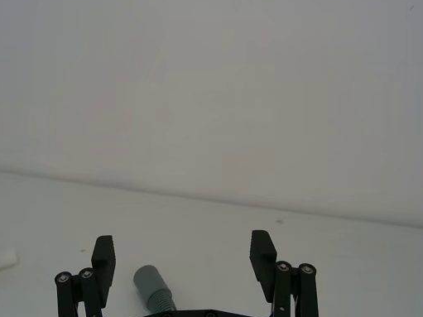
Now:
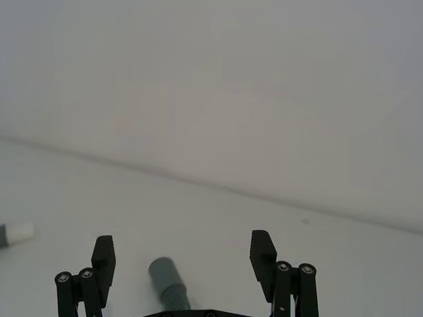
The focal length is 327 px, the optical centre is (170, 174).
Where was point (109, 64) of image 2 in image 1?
[79, 90]
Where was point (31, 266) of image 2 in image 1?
[16, 290]
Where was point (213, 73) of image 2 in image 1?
[179, 90]
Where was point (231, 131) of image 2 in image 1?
[200, 143]
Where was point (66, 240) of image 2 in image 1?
[50, 261]
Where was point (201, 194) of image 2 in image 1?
[178, 206]
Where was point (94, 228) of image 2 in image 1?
[77, 247]
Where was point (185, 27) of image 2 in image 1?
[148, 51]
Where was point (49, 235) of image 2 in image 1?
[32, 258]
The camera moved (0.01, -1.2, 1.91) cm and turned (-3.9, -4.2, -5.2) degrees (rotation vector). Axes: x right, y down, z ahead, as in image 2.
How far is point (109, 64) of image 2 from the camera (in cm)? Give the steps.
Same point in image 1: (79, 90)
Lens distortion: small
Without the rotation = (79, 90) rotated by (3.9, 4.2, 5.2) degrees = (112, 61)
Shift in x = 112 - 109 = 3 px, too small to triangulate
Depth by eye: about 47.1 cm
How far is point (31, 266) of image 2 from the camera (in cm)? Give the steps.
Same point in image 1: (16, 290)
Lens distortion: small
Without the rotation = (16, 290) rotated by (3.9, 4.2, 5.2) degrees = (39, 250)
Shift in y = 250 - 266 = -16 px
Pixels from centre = 250 - 174 = 76 px
Depth = (focal length * move down - pixels from centre * move ahead) / shift = (327 * (-1.2) - 76 * 1.91) / (-16) = (-392.4 - 145.16) / (-16) = -537.56 / (-16) = 33.6 cm
